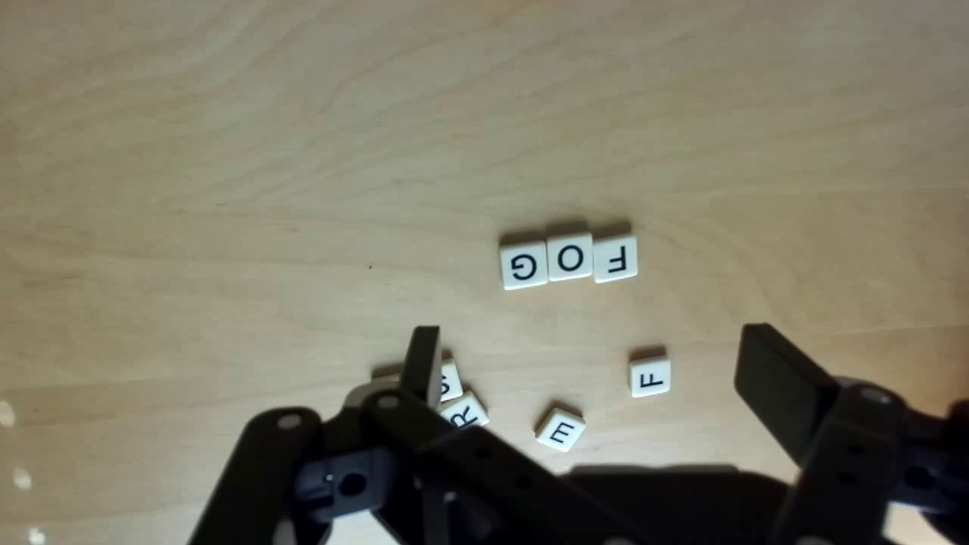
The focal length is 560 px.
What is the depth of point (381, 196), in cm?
20.9
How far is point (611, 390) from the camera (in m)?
0.26
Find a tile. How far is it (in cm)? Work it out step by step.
Pixel: (614, 250)
Opposite edges: (594, 261), (636, 255)
Size in the image = √((636 − 594)² + (261 − 255)²) = 42 px
Actual size ≈ 1.8 cm
Distance = focal length × actual size ÷ size in the image = 560 × 1.8 ÷ 42 = 24.0 cm
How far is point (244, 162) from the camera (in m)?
0.20
